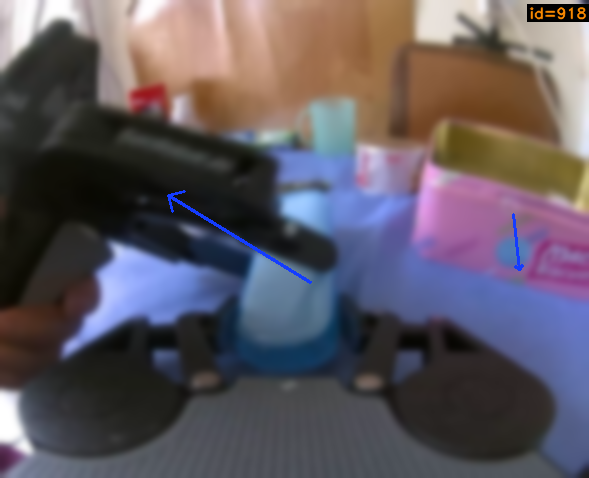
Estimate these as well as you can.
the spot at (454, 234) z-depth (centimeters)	16.1
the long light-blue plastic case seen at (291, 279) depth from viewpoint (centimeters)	11.9
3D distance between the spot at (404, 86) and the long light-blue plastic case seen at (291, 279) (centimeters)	44.2
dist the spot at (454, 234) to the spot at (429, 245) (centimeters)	2.1
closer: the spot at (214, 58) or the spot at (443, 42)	spot at (443, 42)
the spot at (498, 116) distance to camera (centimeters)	33.7
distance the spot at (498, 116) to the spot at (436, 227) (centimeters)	37.4
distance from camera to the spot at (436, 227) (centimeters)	16.8
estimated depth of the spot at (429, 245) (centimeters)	17.8
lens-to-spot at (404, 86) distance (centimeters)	39.6
